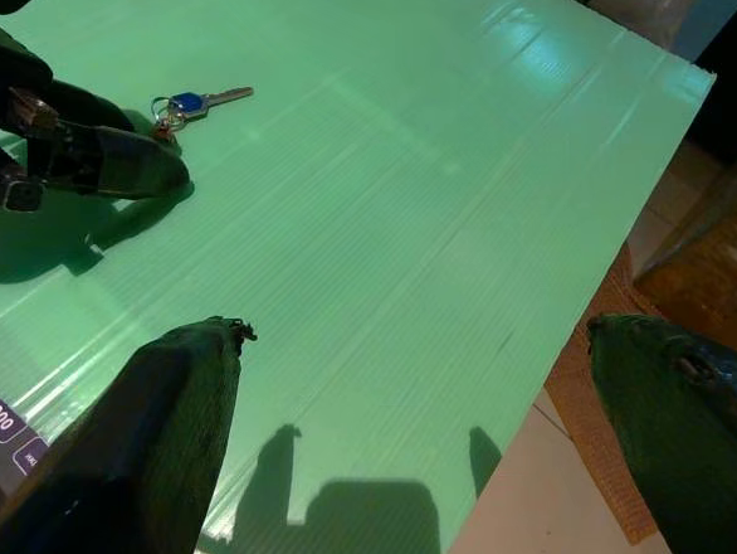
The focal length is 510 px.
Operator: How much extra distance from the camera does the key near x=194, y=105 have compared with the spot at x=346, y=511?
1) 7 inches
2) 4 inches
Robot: 2)
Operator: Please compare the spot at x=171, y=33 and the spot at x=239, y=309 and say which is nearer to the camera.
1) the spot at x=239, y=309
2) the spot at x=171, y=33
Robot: 1)
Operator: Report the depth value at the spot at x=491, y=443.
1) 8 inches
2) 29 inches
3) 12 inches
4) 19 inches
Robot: 1)
